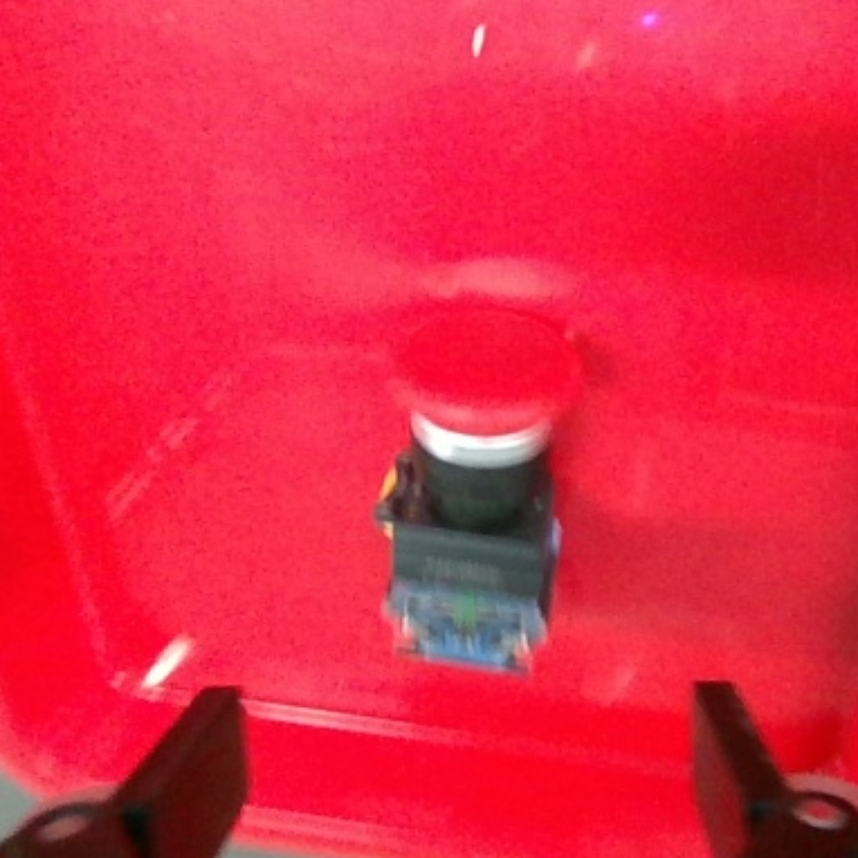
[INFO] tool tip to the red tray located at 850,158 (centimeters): 13
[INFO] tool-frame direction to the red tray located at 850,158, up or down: up
